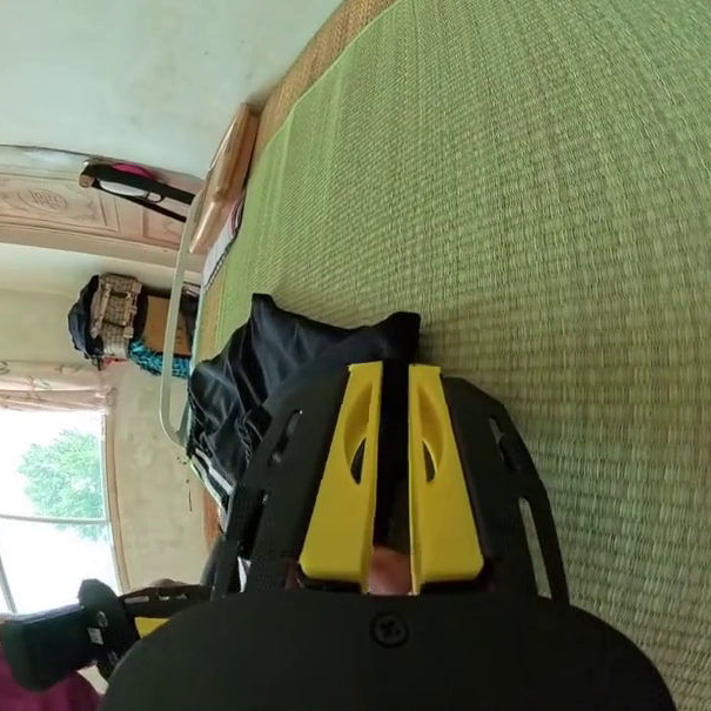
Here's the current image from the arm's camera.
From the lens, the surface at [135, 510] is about 288 centimeters away.
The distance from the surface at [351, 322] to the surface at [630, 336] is 24 centimeters.
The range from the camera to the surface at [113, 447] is 284 centimeters.
